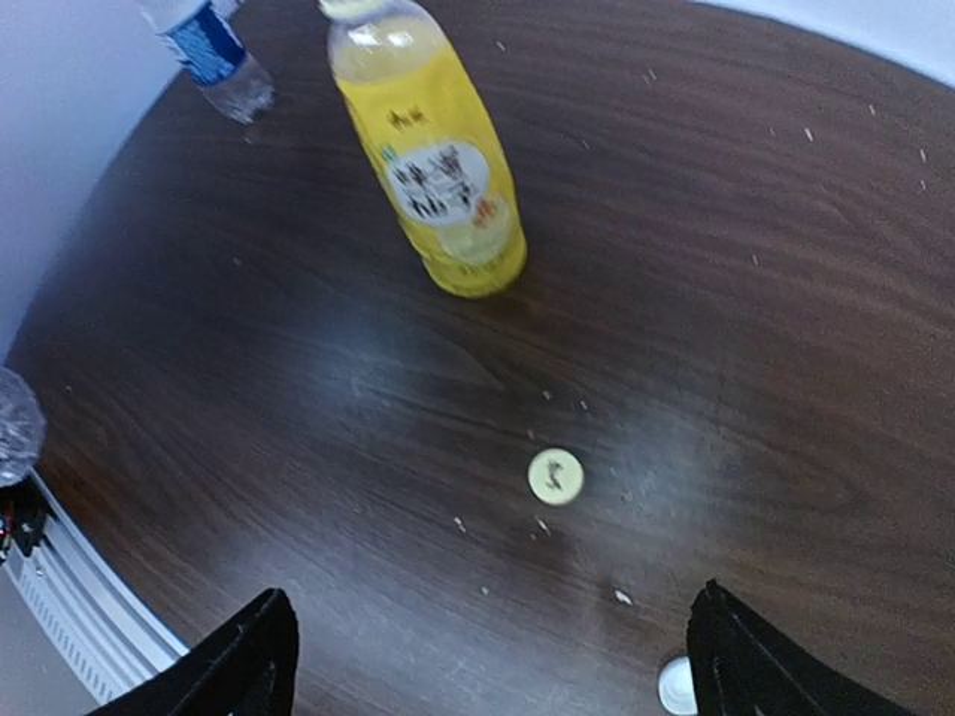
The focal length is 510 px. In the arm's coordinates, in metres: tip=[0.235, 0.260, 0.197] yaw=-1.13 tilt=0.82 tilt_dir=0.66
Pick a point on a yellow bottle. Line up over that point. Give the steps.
Yellow bottle: pixel (415, 108)
Going straight down, the gripper lands at: (569, 575)
Gap right in the picture ≈ -0.032 m
Gap up in the picture ≈ 0.174 m
Picture right, in the arm's axes = (cos(yaw), sin(yaw)) = (cos(-1.13), sin(-1.13)) = (0.427, -0.904)
Picture up, in the arm's axes = (-sin(yaw), cos(yaw)) = (0.904, 0.427)
Move = gap right × picture right + gap up × picture up = -0.032 × (0.427, -0.904) + 0.174 × (0.904, 0.427) = (0.144, 0.103) m
Goal = tip + move = (0.235, 0.260) + (0.144, 0.103) = (0.379, 0.363) m
Distance to move = √(0.144² + 0.103²) = 0.177 m
Lined up to begin with (within 0.02 m)? 0.177 ≥ 0.02, so no
